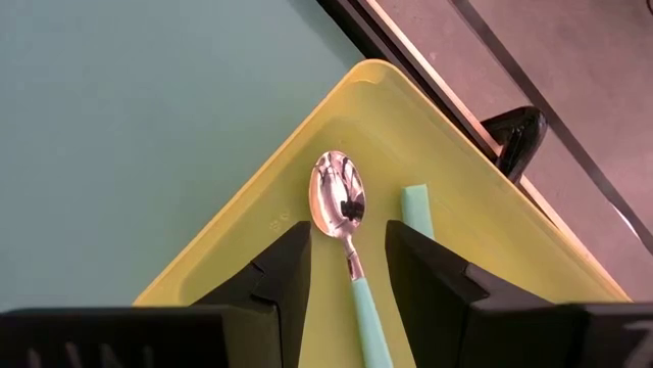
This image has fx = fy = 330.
Q: Is the tool tip left of the yellow-green tray @ <256, 240>?
A: no
Q: Along the approach axis only, how far from the fingertips to the yellow-green tray @ <256, 240>?
A: 8.9 cm
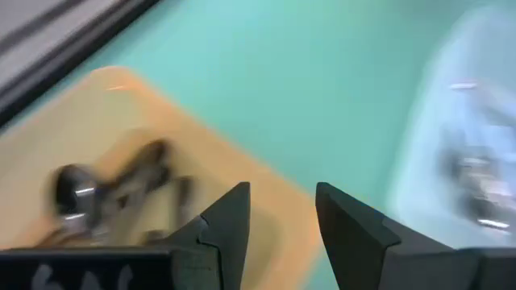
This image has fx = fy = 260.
Q: Is the tool tip left of the brown tray @ <241, 168>?
A: no
Q: Along the approach axis only, how far from the fingertips to the dark spoons @ <113, 189>?
A: 8.6 cm
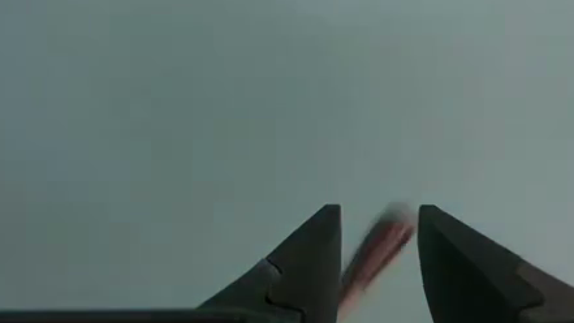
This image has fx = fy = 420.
Q: Along the approach axis only, how far from the fingertips to the spoon handle?
A: 7.5 cm
